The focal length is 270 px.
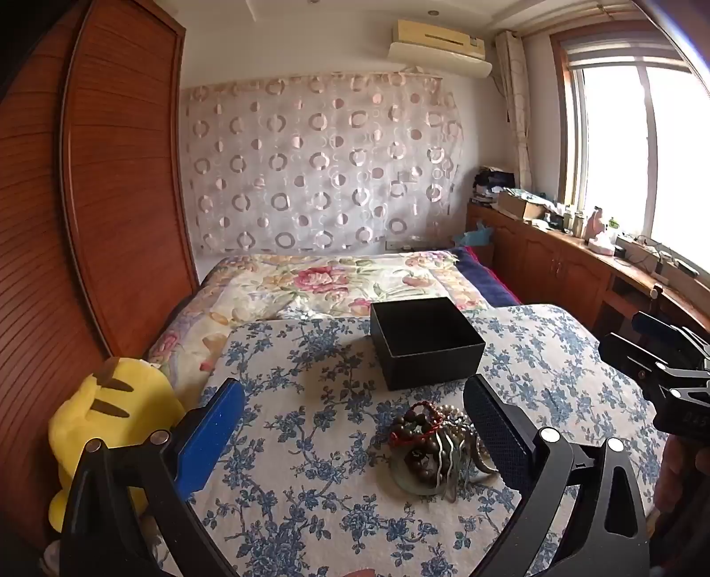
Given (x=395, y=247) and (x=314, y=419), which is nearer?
(x=314, y=419)

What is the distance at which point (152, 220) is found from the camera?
843 mm

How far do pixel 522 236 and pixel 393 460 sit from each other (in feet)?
5.964

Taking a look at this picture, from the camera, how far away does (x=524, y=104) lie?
56.58 inches

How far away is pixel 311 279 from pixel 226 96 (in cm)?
169.7

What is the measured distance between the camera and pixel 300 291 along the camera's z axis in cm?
119.6

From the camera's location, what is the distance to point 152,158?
2.516ft

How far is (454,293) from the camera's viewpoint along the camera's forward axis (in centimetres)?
115.4

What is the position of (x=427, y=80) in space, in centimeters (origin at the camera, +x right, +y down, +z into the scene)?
(58.7, -180.3, 161.6)

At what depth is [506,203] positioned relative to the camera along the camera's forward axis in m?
1.704

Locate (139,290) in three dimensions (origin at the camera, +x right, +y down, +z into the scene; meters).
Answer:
(-0.786, -0.044, 0.767)

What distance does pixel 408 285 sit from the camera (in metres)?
1.240

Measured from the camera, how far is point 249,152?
5.788ft

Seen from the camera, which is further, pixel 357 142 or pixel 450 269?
pixel 357 142

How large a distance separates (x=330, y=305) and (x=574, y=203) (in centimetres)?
193.9

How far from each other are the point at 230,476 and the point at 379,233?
85.48 inches

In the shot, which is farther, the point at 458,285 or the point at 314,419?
the point at 458,285
